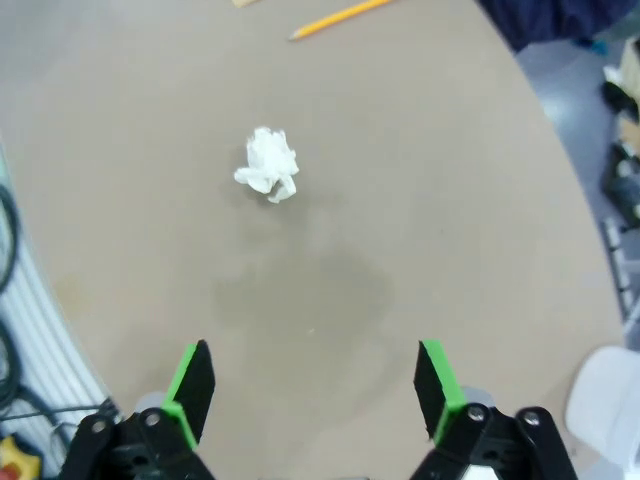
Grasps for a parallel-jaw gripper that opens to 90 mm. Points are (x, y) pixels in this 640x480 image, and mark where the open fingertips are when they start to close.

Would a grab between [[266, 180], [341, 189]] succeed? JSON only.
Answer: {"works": false, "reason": "finger_hits_object"}

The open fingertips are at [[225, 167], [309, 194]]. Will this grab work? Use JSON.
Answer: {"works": true}

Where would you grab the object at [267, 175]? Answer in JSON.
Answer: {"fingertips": [[225, 180], [306, 158]]}

